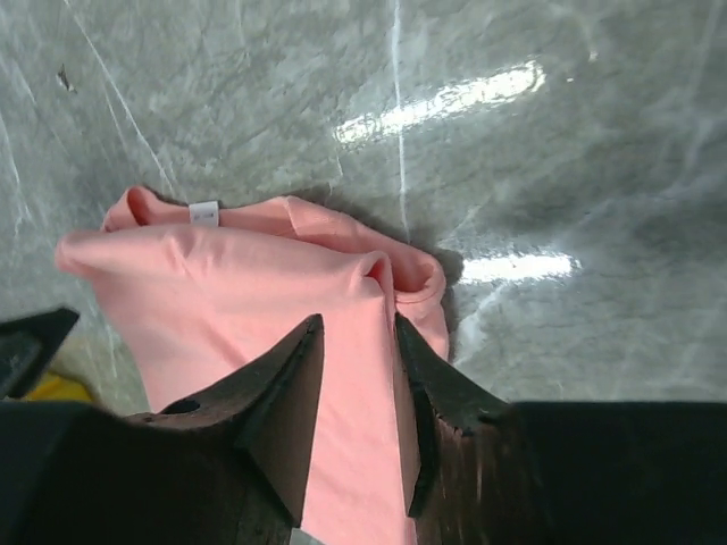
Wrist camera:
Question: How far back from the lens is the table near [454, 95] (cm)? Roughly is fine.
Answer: 16 centimetres

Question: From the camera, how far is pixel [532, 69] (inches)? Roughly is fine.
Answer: 6 inches

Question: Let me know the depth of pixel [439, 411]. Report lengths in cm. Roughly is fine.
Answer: 7 centimetres

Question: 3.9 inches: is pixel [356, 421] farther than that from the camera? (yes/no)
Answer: Yes

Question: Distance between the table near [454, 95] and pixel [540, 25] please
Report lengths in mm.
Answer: 34 millimetres

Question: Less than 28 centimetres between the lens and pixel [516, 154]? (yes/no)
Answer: Yes

